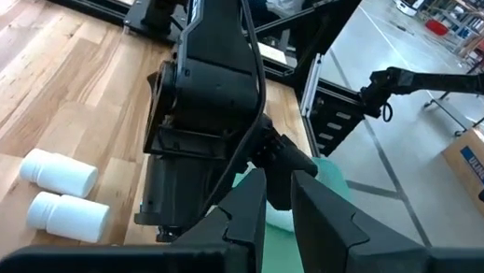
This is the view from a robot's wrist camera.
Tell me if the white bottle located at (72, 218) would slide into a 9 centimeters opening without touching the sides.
Yes.
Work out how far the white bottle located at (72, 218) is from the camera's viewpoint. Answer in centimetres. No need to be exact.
31 centimeters.
